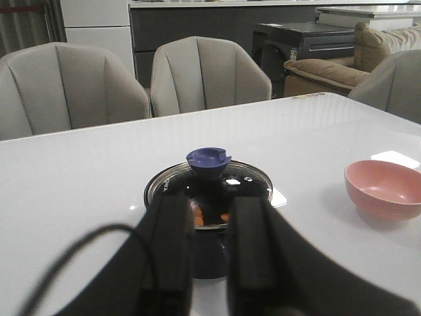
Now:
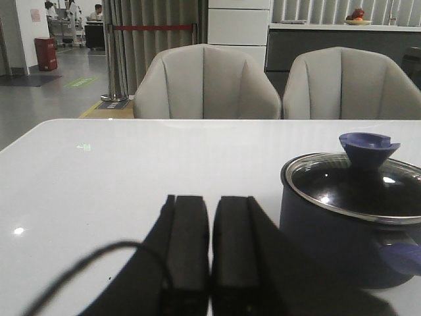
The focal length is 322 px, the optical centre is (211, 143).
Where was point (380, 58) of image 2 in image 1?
[230, 45]
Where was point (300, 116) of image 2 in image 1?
[169, 108]
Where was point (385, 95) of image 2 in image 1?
[238, 78]
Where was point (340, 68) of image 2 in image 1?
[198, 57]
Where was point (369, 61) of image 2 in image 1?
[221, 49]
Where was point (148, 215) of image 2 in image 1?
[18, 261]
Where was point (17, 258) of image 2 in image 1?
out of view
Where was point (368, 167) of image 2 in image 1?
[212, 179]
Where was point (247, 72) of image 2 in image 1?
[109, 70]
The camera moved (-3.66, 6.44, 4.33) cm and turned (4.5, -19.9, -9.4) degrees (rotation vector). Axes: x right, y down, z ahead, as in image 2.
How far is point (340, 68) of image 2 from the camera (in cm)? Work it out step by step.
Same point in image 1: (198, 57)
Lens distortion: small
Corrected for the turn = (198, 57) rotated by (-4.5, 19.9, 9.4) degrees = (325, 88)
Shift in y = 88 - 68 = 20 px
Pixels from centre = 88 - 143 = -55 px
Depth = (focal length * move down - pixels from centre * move ahead) / shift = (322 * 6.44 - (-55) * 4.33) / 20 = (2073.68 - (-238.15)) / 20 = 2311.83 / 20 = 115.6 cm
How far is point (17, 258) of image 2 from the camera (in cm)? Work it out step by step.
Same point in image 1: out of view, so can't triangulate
Depth ~ 37.1 cm
